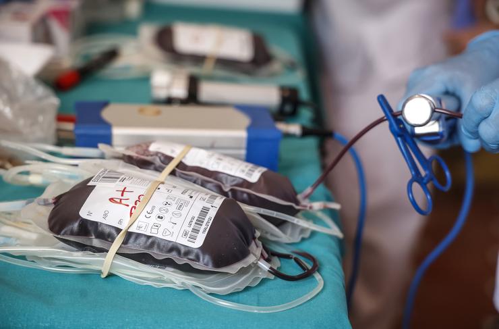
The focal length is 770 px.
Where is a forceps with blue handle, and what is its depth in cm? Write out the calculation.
Location: (411, 162)
Opposite edges: (382, 94), (431, 208)
Apparent span = √((431 − 382)² + (208 − 94)²) = 124 px
True span ≈ 10.4 cm
Depth = focal length × true span ÷ apparent span = 770 × 10.4 ÷ 124 = 64.6 cm
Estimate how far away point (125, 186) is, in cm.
60.7
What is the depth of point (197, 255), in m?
0.58
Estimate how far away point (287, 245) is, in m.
0.66
